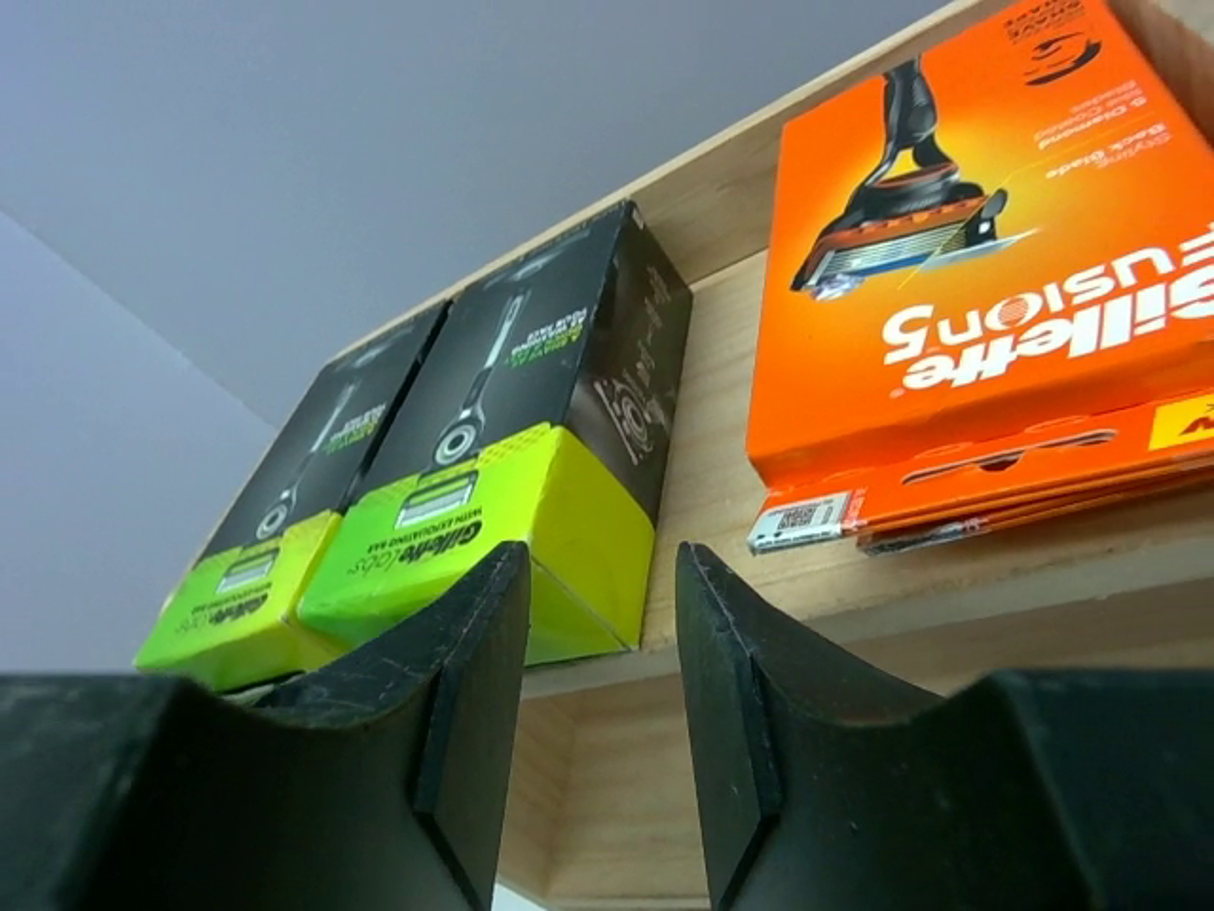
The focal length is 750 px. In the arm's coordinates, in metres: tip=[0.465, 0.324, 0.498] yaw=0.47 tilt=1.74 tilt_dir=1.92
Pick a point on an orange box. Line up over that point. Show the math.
Orange box: at (989, 295)
Going straight down, the gripper lands at: (634, 593)
Gap right in the picture ~ 0.091 m
Gap up in the picture ~ 0.039 m
Picture right, in the arm's axes = (cos(yaw), sin(yaw)) = (cos(0.47), sin(0.47)) = (0.892, 0.453)
Picture up, in the arm's axes = (-sin(yaw), cos(yaw)) = (-0.453, 0.892)
Move = gap right * picture right + gap up * picture up = 0.091 * (0.892, 0.453) + 0.039 * (-0.453, 0.892) = (0.064, 0.076) m
Goal = tip + move = (0.465, 0.324) + (0.064, 0.076) = (0.529, 0.400) m
Distance to move = sqrt(0.064**2 + 0.076**2) = 0.099 m
Already lined up (within 0.02 m)? 0.099 >= 0.02, so no
